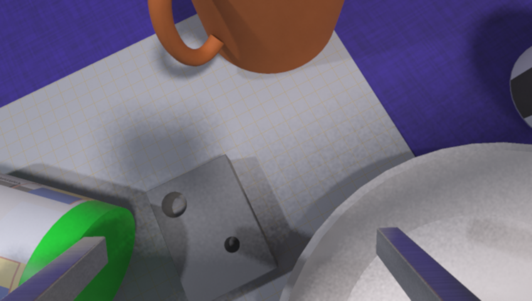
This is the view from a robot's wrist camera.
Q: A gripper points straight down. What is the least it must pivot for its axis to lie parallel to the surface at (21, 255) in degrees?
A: 77°
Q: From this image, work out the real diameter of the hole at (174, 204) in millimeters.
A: 15 millimetres
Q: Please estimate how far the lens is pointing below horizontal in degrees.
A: 77°
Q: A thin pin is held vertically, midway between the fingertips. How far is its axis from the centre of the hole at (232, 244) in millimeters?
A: 12 millimetres
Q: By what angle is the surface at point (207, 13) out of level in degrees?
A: 89°
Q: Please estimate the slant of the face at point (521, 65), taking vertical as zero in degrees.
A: 0°
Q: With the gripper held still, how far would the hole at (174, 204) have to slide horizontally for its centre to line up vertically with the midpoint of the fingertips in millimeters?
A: 49 millimetres
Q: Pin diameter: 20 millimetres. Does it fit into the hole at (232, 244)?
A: nope
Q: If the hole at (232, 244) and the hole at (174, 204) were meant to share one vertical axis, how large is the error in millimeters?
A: 40 millimetres
